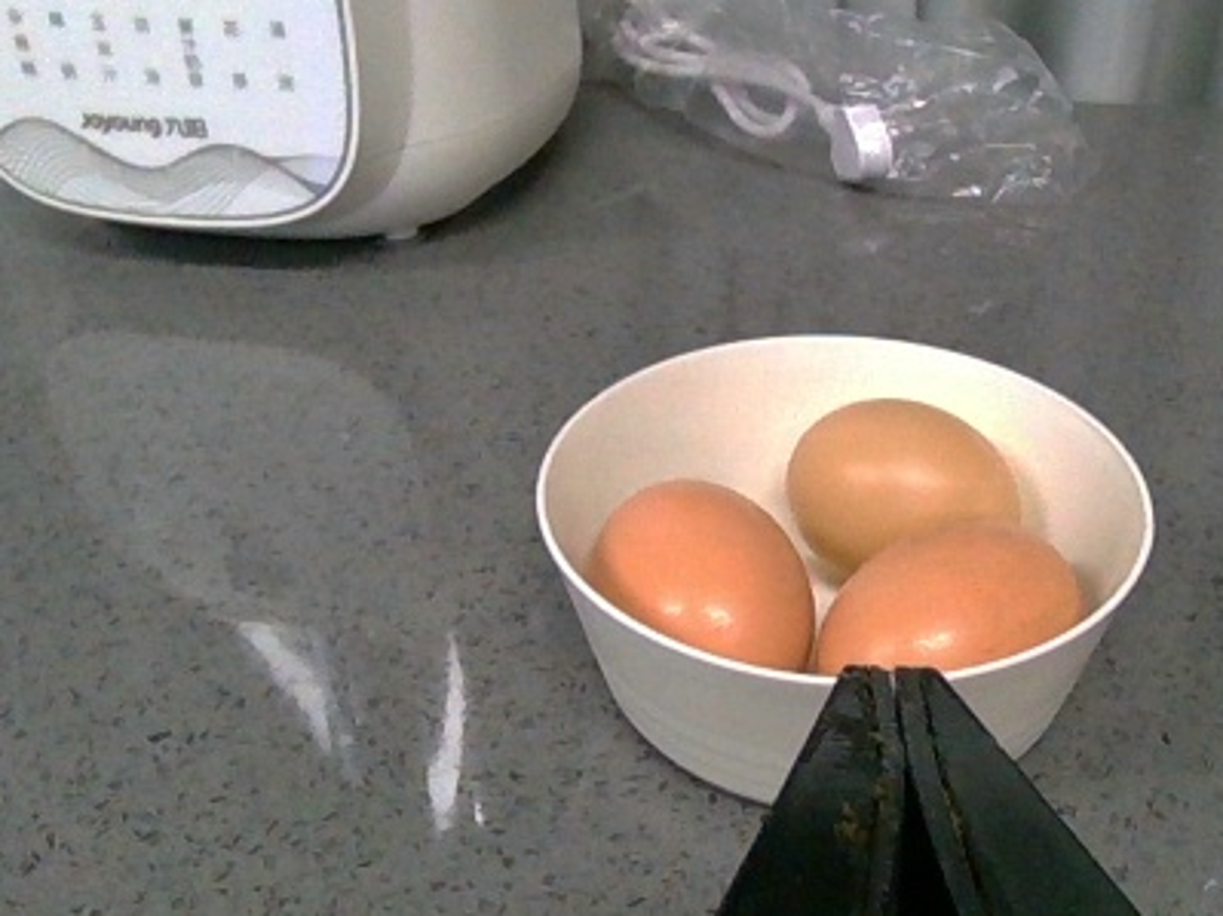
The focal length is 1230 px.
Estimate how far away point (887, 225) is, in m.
0.481
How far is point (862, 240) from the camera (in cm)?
46.8
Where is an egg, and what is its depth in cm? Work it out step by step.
Pixel: (688, 552)
Edges: (605, 525), (813, 609)
Size in pixels = √((813 - 605)² + (609 - 525)²) = 224 px
Physical size ≈ 4.3 cm
Distance = focal length · physical size / size in pixels = 1230 · 4.3 / 224 = 23.6 cm
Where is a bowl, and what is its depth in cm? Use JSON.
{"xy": [721, 412], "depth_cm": 27.9}
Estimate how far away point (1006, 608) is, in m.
0.212
